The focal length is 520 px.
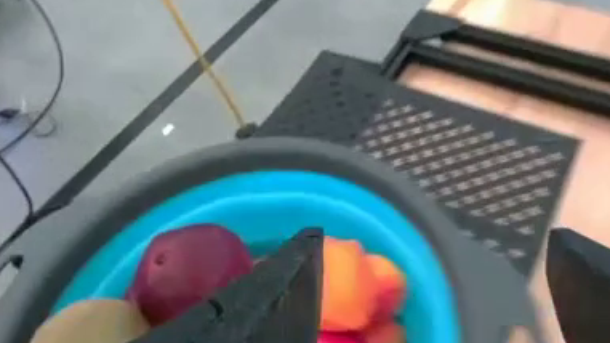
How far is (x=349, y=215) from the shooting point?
0.874ft

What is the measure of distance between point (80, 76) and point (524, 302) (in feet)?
7.235

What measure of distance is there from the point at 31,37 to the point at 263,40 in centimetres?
103.5

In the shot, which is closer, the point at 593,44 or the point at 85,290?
the point at 85,290

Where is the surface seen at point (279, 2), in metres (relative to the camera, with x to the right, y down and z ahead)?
(-0.102, -0.714, 2.213)

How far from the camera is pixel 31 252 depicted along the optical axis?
0.838ft

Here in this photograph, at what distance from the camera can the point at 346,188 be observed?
26.6 centimetres

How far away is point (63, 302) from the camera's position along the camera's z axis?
255mm

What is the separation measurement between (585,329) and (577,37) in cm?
59.7

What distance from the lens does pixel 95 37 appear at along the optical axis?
2.287 meters

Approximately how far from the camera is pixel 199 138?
71.37 inches

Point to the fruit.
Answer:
(325,305)

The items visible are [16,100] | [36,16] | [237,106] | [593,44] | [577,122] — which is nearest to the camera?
[577,122]

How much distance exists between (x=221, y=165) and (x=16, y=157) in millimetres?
1874

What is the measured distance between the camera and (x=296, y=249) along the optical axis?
0.096 metres

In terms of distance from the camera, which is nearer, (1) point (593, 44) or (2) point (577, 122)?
(2) point (577, 122)

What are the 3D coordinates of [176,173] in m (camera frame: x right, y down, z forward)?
(-0.063, 0.001, 0.273)

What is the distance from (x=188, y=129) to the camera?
1.852 m
